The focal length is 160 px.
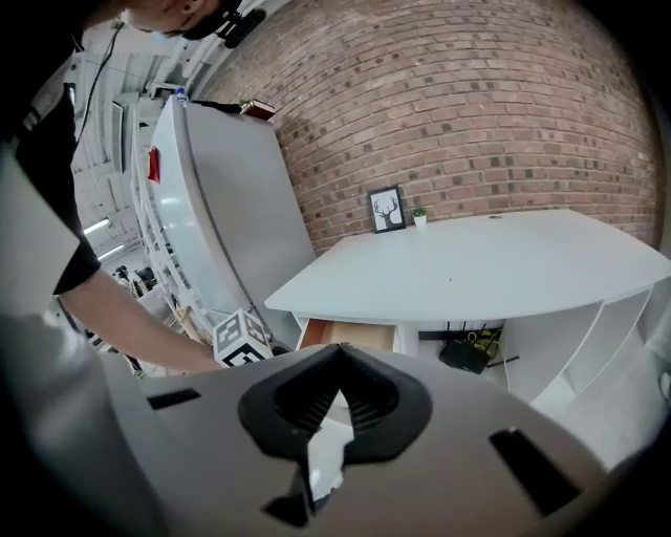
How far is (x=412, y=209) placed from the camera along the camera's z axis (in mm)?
691

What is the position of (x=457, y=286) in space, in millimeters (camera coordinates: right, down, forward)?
(212, 33, 248)

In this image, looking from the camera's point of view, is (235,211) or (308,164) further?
(308,164)

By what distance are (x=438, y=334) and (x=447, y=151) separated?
3.274 feet

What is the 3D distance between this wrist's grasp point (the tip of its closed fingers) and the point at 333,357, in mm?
13

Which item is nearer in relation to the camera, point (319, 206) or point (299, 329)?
point (299, 329)

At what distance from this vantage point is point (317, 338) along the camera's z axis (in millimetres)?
534

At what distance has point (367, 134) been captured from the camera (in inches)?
23.77

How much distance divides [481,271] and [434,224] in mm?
440

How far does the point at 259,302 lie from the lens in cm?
58.2

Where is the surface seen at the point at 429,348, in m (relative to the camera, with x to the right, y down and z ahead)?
(0.560, 0.503, 0.858)

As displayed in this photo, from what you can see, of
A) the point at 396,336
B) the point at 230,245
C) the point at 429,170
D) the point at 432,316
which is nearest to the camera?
the point at 432,316

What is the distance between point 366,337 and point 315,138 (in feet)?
3.111

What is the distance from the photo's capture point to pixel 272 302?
41.1 cm

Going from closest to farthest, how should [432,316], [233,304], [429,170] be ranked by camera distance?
[432,316]
[233,304]
[429,170]

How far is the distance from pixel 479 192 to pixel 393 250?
52.1 centimetres

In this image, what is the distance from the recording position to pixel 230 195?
486mm

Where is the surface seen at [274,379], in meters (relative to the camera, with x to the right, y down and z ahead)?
(-0.030, 0.050, 0.060)

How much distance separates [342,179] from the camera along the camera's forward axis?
752mm

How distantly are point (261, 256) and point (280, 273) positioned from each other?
0.404 feet

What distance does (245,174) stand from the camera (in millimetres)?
543

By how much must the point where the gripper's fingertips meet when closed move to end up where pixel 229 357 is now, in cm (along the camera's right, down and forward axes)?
(-15.6, 7.8, 8.2)

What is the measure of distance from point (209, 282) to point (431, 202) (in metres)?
1.022

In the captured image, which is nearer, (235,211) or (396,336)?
(396,336)

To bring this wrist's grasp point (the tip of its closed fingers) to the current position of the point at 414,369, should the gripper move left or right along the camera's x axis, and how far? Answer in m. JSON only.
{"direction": "right", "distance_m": 0.044}

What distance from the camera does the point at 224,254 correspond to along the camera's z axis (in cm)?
46.9

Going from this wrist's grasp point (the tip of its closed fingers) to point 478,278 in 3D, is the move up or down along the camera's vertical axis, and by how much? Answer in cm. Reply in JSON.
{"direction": "up", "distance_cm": 3.4}
